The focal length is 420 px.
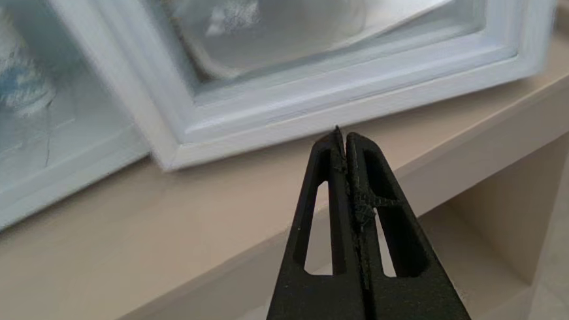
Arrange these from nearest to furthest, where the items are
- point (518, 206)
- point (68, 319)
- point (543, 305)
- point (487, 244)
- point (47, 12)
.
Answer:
1. point (68, 319)
2. point (47, 12)
3. point (518, 206)
4. point (487, 244)
5. point (543, 305)

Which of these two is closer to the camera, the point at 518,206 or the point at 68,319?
the point at 68,319

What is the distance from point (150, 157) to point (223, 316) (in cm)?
18.0

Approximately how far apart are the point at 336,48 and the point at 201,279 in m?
0.242

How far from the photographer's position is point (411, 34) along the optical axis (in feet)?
1.293

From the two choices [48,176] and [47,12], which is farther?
[47,12]

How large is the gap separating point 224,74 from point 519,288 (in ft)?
2.190

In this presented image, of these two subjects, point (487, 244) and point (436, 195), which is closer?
point (436, 195)

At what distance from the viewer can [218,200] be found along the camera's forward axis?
0.394 metres

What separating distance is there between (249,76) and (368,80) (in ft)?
0.361

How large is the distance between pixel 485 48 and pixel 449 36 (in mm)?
33

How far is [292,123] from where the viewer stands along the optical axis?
0.388 metres

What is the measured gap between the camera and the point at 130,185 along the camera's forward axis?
434 millimetres

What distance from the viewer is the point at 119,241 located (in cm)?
38.8

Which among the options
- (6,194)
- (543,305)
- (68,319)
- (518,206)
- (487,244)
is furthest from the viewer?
(543,305)

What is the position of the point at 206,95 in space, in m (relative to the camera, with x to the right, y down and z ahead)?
(-0.070, -0.059, 0.391)

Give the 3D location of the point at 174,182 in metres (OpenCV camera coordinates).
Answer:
(-0.108, 0.022, 0.424)

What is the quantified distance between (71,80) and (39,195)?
0.152 m

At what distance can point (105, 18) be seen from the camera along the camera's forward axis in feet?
1.044

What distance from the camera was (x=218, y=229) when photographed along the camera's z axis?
37.1 centimetres

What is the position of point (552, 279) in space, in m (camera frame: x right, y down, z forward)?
(0.738, 0.329, 1.112)

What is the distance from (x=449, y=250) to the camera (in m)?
0.821

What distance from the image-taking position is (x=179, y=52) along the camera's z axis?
1.232 feet
